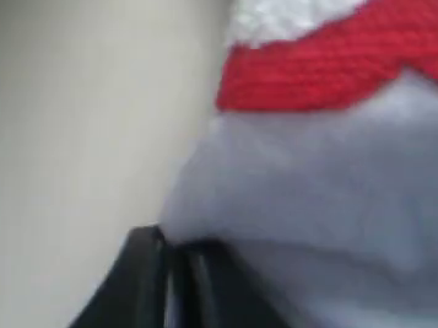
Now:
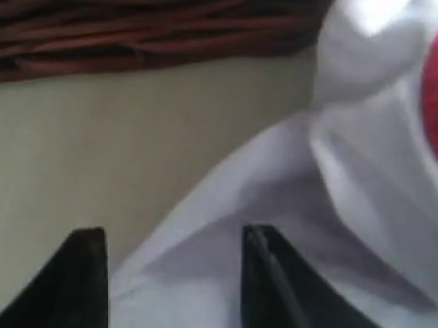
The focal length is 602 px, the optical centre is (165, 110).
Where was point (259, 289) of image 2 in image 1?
on the gripper
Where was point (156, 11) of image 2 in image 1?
out of view
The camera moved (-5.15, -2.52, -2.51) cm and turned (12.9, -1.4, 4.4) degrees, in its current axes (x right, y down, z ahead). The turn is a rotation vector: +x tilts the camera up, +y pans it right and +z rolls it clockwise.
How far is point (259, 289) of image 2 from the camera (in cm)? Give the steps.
In image 1: it moves with the camera, so can't triangulate
Depth by eye ~ 11.2 cm
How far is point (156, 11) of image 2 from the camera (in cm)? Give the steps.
In image 1: out of view, so can't triangulate
Depth by eye ~ 17.6 cm
